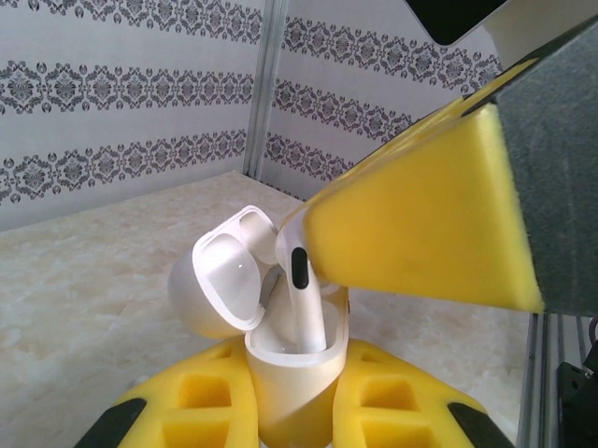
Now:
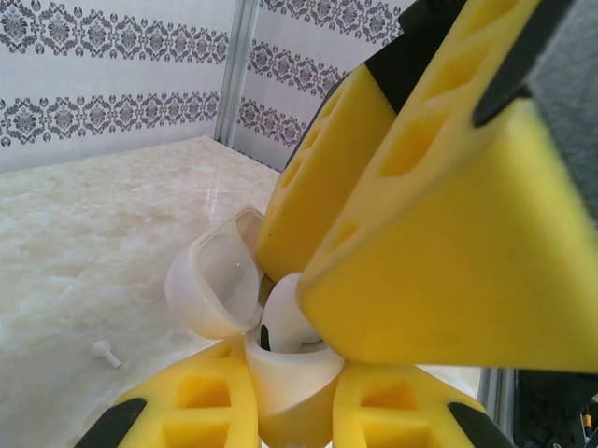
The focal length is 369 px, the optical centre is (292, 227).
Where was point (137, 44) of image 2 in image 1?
[170, 93]
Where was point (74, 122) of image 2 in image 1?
[115, 168]
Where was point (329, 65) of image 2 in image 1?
[350, 98]
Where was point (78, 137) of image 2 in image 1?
[118, 181]
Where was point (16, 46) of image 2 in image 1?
[66, 105]
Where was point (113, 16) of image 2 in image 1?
[148, 70]
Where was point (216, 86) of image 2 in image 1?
[243, 124]
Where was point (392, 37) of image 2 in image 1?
[410, 69]
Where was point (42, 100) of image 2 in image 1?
[87, 150]
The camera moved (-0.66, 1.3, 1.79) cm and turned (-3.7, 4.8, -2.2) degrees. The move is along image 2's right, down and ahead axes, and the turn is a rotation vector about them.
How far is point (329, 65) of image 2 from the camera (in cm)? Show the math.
Same point in image 1: (350, 98)
Lens distortion: small
With the camera's turn undone = (350, 98) rotated by (3.7, -4.8, 2.2) degrees = (325, 74)
Disparity in y = 74 - 65 = 9 px, too small to triangulate
Estimated depth ~ 76.9 cm
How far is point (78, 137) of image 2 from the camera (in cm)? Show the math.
Same point in image 1: (118, 181)
Lens distortion: small
With the camera's turn undone = (118, 181) rotated by (3.7, -4.8, 2.2) degrees = (79, 146)
Disparity in y = 146 - 137 = 9 px, too small to triangulate
Estimated depth ~ 63.6 cm
